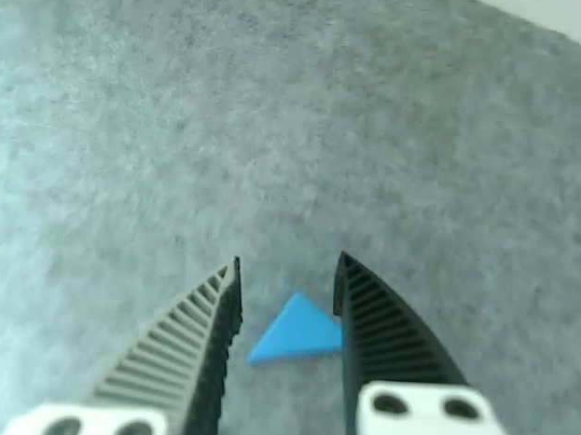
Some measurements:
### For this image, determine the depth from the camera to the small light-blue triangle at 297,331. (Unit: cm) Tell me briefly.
Somewhere near 17.9cm.

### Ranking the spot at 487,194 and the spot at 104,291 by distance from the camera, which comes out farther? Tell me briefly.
The spot at 487,194, by depth.

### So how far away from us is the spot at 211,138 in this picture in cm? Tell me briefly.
That's 20.7cm.

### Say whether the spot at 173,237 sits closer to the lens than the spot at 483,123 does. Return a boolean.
True

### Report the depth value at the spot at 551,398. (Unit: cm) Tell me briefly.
About 19.2cm.

